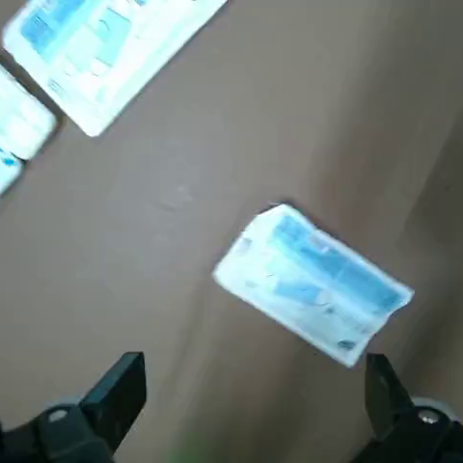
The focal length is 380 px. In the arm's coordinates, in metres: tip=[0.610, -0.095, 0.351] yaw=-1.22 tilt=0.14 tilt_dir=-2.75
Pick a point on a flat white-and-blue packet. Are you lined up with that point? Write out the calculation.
Flat white-and-blue packet: at (313, 284)
Spot straight below the gripper: (273, 207)
Offset right in the image ≈ 0.052 m
Offset up in the image ≈ -0.105 m
Image right, in the arm's axes = (cos(yaw), sin(yaw)) = (cos(-1.22), sin(-1.22)) = (0.344, -0.939)
Image up, in the arm's axes = (-sin(yaw), cos(yaw)) = (0.939, 0.344)
Move = offset right × image right + offset up × image up = 0.052 × (0.344, -0.939) + (-0.105) × (0.939, 0.344) = (-0.081, -0.085) m
Target = tip + move = (0.610, -0.095) + (-0.081, -0.085) = (0.529, -0.180) m
Distance to move = √((-0.081)² + (-0.085)²) = 0.117 m
Lined up (within 0.02 m)? 0.117 ≥ 0.02, so no
